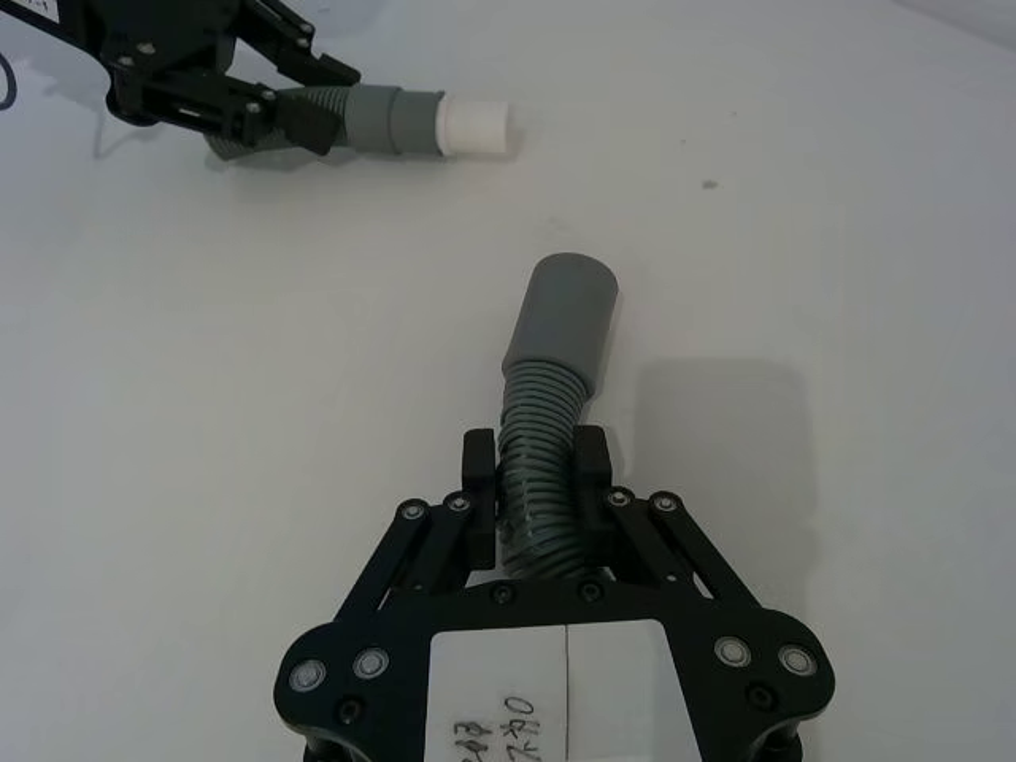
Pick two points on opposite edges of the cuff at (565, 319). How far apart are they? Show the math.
Real size ≈ 2.6 cm
Opposite edges: (521, 307), (608, 332)
Size in pixels = √((608 − 521)² + (332 − 307)²) = 91 px
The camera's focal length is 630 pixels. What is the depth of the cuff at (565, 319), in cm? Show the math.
Depth = focal length × real size / size in pixels = 630 × 2.6 / 91 = 18.0 cm
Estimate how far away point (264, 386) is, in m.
0.206
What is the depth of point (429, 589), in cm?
12.9
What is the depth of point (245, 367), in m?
0.212
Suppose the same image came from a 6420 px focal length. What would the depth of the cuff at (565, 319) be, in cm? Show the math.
Depth = focal length × real size / size in pixels = 6420 × 2.6 / 91 = 183.4 cm
